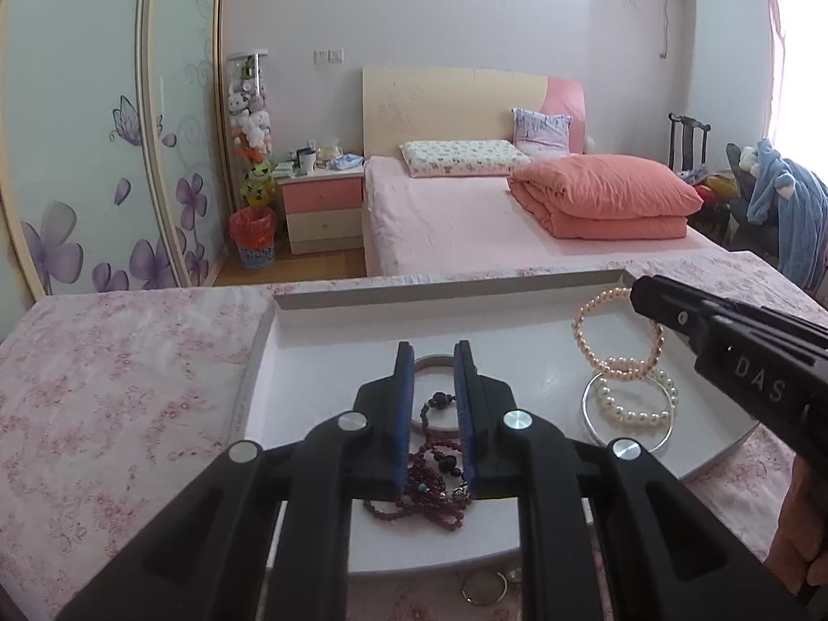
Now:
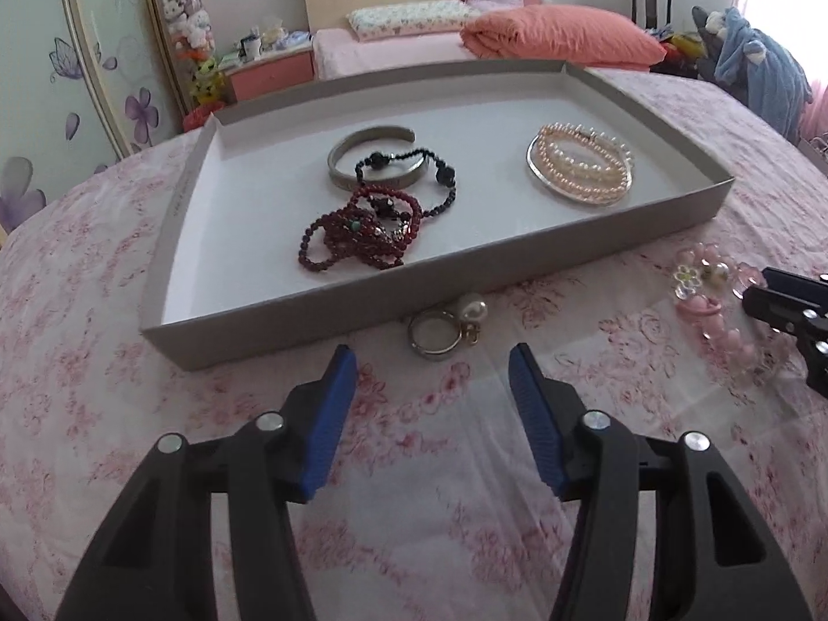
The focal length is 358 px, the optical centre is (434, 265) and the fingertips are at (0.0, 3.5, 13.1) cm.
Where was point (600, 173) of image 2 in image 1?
[646, 421]
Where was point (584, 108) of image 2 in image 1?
[634, 323]
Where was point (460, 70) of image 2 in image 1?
[517, 286]
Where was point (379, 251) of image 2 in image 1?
[441, 511]
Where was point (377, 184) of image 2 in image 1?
[441, 434]
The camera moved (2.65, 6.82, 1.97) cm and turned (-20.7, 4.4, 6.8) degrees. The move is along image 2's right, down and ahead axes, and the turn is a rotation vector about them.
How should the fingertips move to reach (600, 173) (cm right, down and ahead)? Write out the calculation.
In image 1: (646, 421)
Lens distortion: too large to triangulate
Estimated depth ≈ 19.8 cm
Right of the camera ≈ 10.2 cm
Down from the camera ≈ -5.7 cm
Offset = (right, down, depth) - fingertips = (10.2, -5.7, 19.8) - (0.0, 3.5, 13.1) = (10.2, -9.2, 6.7) cm
Is that point where the fingertips would close? no
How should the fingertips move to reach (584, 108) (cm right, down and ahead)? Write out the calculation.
In image 1: (634, 323)
Lens distortion: too large to triangulate
Estimated depth ≈ 27.8 cm
Right of the camera ≈ 13.5 cm
Down from the camera ≈ -14.1 cm
Offset = (right, down, depth) - fingertips = (13.5, -14.1, 27.8) - (0.0, 3.5, 13.1) = (13.5, -17.6, 14.7) cm
Is that point where the fingertips would close? no
